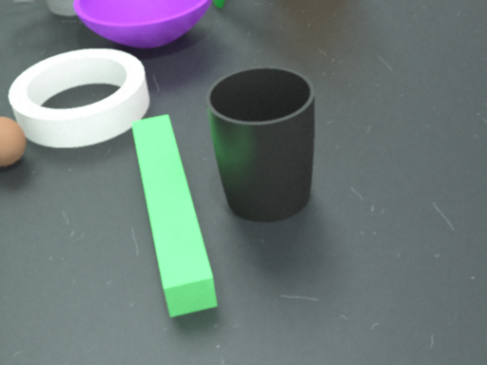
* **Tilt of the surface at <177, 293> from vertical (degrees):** 0°
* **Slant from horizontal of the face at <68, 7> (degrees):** 82°
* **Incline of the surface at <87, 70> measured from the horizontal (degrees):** 90°
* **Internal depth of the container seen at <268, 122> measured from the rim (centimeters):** 7 cm
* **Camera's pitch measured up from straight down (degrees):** 51°
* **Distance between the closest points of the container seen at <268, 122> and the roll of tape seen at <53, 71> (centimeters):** 10 cm
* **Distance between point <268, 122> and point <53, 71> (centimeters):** 25 cm
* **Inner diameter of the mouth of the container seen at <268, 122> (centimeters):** 6 cm
